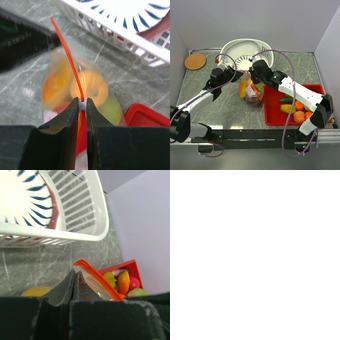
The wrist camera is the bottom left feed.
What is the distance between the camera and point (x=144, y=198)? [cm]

The depth is 71.2 centimetres.

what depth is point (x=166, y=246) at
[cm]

It's 67.3 centimetres away.

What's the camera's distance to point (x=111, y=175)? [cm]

Roughly 67.0 centimetres.

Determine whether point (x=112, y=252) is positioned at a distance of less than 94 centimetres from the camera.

Yep.

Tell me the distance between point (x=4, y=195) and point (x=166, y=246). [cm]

Best guess: 68.0 centimetres.

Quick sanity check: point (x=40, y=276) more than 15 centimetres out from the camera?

Yep.

